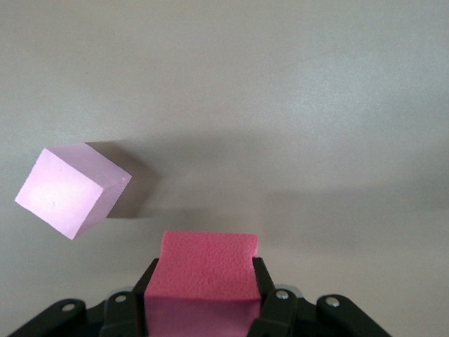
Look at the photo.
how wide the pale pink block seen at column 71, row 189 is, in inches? 3.4in
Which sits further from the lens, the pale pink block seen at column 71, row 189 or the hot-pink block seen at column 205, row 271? The pale pink block
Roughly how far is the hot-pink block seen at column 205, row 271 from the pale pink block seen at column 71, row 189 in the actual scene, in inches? 6.4in
